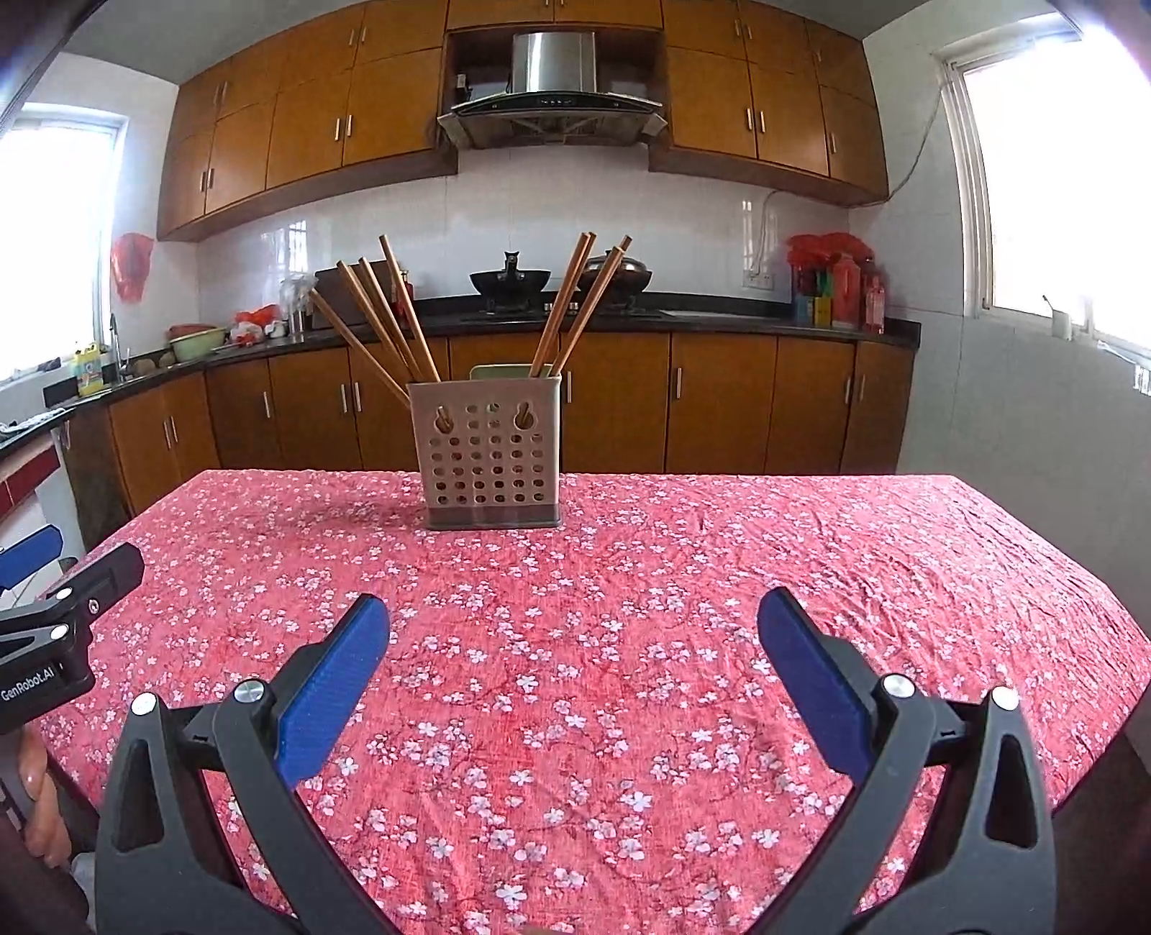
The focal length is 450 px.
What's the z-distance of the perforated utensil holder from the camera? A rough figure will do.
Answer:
380 mm
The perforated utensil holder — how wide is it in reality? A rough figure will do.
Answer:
127 mm
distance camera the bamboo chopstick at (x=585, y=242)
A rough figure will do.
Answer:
289 mm
